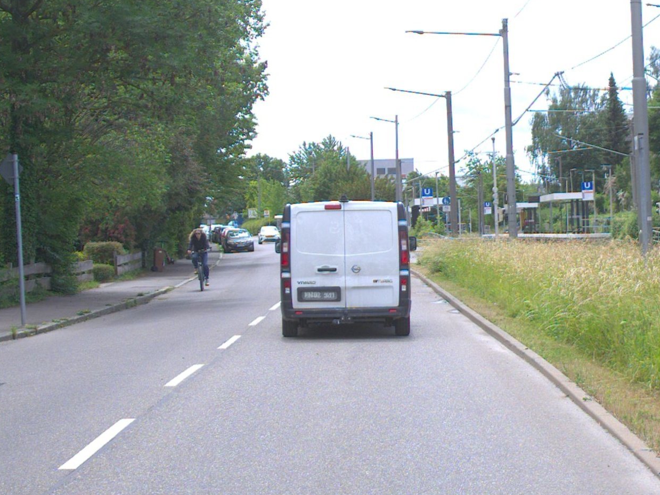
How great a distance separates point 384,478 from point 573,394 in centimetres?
542

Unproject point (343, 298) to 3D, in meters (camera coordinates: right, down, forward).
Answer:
(0.18, 0.69, 24.92)

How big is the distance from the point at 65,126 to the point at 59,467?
3296 cm

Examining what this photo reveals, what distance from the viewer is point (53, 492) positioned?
10594 millimetres

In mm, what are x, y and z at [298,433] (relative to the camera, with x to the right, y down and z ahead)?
(-238, 1377, 13610)

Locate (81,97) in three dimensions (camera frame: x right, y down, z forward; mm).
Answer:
(-5914, -3546, 43703)

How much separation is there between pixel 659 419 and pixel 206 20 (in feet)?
101

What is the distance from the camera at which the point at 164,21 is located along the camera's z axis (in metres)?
40.4

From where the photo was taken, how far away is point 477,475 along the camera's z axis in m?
11.2

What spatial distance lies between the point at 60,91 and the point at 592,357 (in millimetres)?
27140

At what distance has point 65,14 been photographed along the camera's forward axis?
45703mm

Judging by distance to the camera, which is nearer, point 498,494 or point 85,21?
point 498,494

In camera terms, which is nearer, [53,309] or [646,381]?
[646,381]

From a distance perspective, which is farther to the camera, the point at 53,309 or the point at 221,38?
the point at 221,38

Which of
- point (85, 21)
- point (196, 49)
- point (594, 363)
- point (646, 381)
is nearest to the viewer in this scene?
point (646, 381)

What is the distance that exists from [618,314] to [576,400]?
3079mm

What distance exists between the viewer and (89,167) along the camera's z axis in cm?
4464

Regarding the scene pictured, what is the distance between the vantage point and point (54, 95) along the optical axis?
40.0m

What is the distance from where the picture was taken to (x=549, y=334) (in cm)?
2352

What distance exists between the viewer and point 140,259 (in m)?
61.5

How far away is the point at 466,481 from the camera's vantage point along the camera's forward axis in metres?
10.9

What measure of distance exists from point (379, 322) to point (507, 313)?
4400mm

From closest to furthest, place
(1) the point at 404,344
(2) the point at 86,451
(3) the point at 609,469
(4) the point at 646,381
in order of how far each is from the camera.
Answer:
1. (3) the point at 609,469
2. (2) the point at 86,451
3. (4) the point at 646,381
4. (1) the point at 404,344
